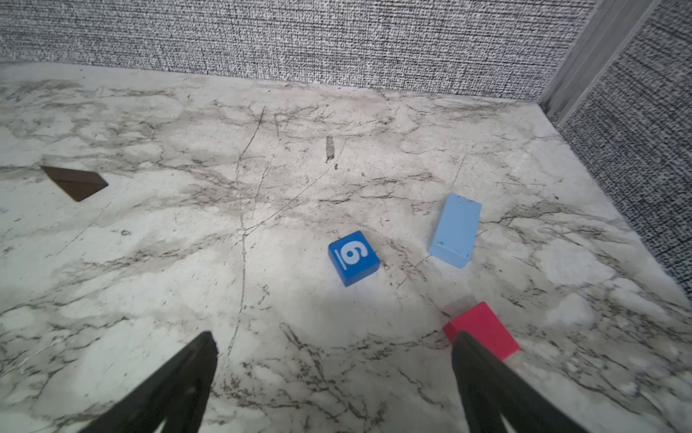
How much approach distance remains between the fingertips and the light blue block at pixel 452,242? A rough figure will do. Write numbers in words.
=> Ten centimetres.
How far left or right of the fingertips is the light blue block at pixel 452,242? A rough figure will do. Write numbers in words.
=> Nine centimetres right.
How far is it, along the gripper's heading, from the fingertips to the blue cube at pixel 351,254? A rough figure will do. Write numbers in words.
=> Nine centimetres.
